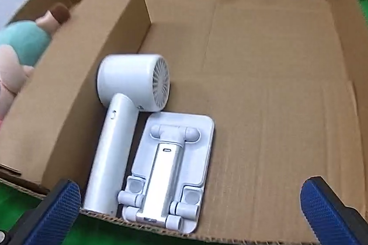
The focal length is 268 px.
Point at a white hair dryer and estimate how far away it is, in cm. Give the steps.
Pixel: (123, 131)
Edge pixels: (121, 188), (136, 54)
Apparent size = √((136 − 121)² + (188 − 54)²) = 135 px
True size ≈ 11.0 cm
Depth = focal length × true size ÷ apparent size = 268 × 11.0 ÷ 135 = 21.8 cm
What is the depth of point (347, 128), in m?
0.21
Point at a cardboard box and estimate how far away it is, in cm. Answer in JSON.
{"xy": [353, 79], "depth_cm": 23.1}
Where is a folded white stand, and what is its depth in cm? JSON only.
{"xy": [171, 169], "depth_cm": 18.8}
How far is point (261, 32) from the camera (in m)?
0.30
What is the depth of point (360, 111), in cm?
20.9
